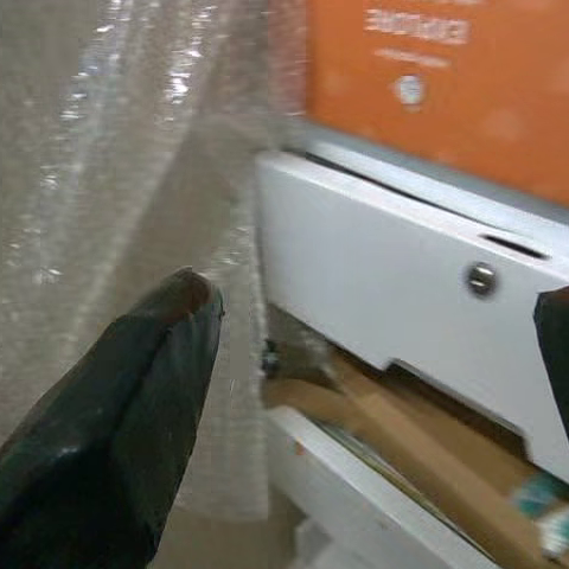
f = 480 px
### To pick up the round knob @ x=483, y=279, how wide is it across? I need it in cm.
2 centimeters.

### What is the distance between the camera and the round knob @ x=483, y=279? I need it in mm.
283 millimeters.

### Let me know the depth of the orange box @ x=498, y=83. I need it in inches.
10 inches.

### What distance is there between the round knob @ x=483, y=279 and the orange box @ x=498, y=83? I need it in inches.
4 inches.

